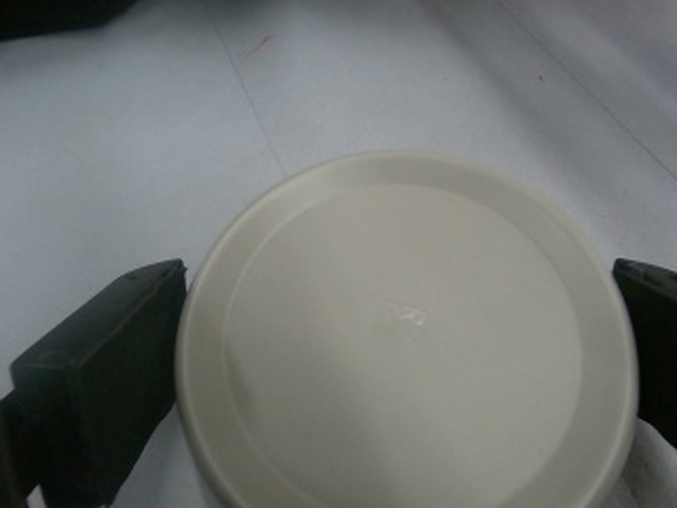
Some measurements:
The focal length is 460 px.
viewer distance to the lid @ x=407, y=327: 8.4 cm
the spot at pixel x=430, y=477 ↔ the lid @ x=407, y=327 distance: 2.5 cm
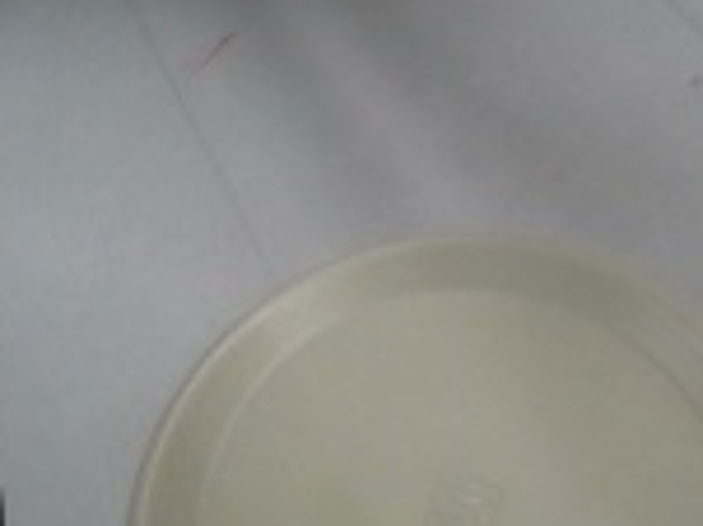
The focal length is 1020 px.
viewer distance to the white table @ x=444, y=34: 19.4 cm
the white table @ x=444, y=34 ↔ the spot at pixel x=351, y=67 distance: 1.9 cm
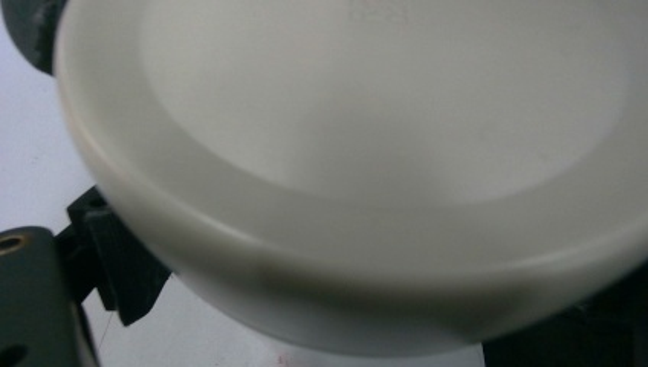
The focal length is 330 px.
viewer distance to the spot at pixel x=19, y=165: 21.9 cm
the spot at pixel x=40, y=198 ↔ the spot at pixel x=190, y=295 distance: 12.0 cm
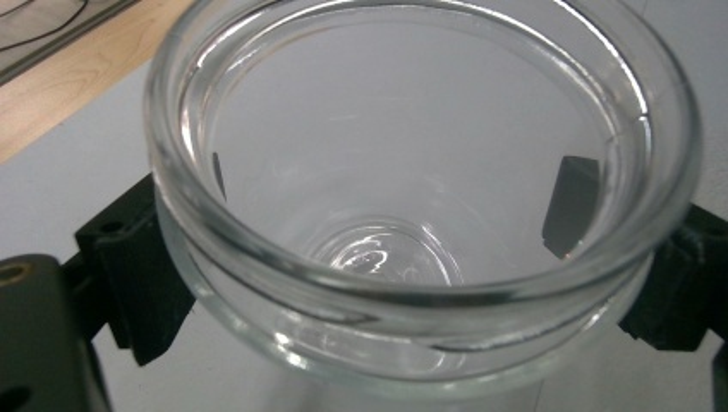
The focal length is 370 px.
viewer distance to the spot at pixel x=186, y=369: 15.4 cm
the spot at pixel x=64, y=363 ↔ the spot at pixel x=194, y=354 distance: 11.9 cm
